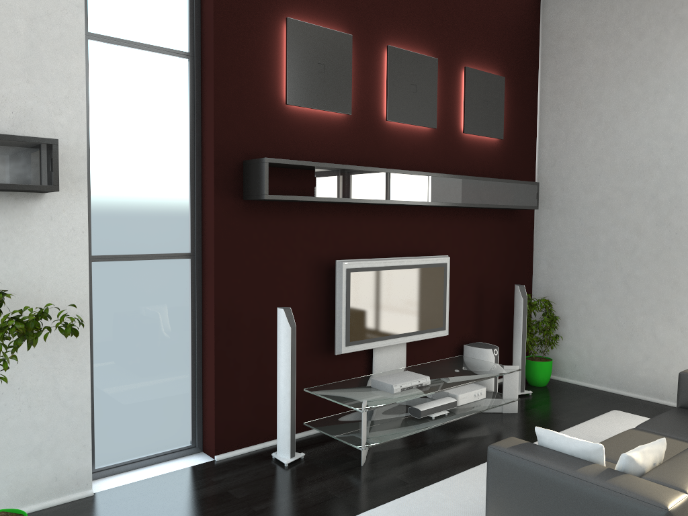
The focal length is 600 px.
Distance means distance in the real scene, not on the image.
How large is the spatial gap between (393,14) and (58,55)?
9.94 feet

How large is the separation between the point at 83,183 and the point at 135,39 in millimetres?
1143

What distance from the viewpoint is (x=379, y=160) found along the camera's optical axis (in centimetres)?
548

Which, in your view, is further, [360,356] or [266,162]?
[360,356]

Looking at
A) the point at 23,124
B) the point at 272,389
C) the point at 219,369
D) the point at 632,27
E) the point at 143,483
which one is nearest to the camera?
the point at 23,124

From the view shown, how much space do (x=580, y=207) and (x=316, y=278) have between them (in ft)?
11.2

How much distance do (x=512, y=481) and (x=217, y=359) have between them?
2385 mm

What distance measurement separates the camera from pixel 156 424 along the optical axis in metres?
4.45

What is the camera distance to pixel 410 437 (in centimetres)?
507

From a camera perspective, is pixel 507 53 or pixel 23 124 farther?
pixel 507 53

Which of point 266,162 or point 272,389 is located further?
point 272,389

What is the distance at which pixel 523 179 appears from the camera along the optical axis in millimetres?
6968

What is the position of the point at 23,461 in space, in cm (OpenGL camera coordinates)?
(-198, -126, -368)

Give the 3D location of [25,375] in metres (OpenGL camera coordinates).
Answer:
(-1.96, -0.72, -3.66)

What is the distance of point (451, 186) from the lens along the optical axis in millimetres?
5687

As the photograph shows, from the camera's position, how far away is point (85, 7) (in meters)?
3.97

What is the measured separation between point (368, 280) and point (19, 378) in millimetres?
2748

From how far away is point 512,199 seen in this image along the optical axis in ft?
20.8

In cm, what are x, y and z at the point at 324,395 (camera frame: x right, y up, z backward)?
(-16, -110, -479)

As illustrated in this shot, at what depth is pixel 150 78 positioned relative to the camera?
428 centimetres

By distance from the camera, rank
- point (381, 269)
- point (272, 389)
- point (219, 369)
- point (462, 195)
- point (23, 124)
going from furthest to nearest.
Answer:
point (462, 195) > point (381, 269) > point (272, 389) > point (219, 369) > point (23, 124)

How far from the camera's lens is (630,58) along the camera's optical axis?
6233 millimetres

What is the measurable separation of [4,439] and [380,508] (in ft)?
7.70
